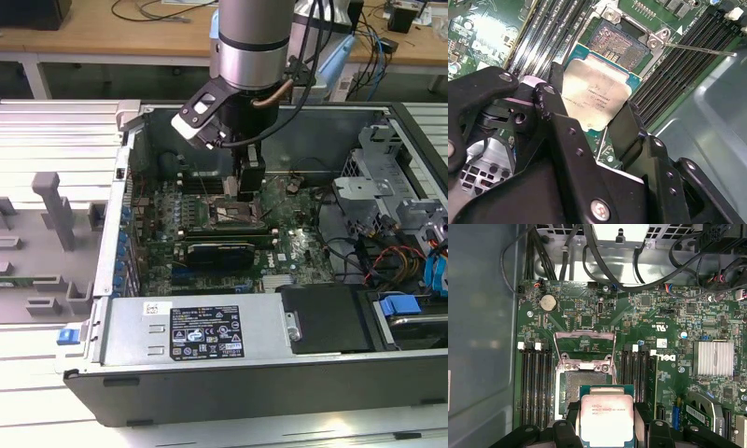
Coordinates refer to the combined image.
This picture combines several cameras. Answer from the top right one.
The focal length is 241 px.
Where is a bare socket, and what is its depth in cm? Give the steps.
Location: (621, 42)
Opposite edges: (594, 32), (641, 61)
Size in pixels = sqrt((641 - 594)**2 + (61 - 32)**2) = 55 px
True size ~ 5.2 cm
Depth = focal length * true size / size in pixels = 241 * 5.2 / 55 = 22.8 cm
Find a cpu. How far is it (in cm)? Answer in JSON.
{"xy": [597, 99], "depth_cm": 14.7}
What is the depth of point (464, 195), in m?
0.062
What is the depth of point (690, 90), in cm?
24.0
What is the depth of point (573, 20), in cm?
20.3
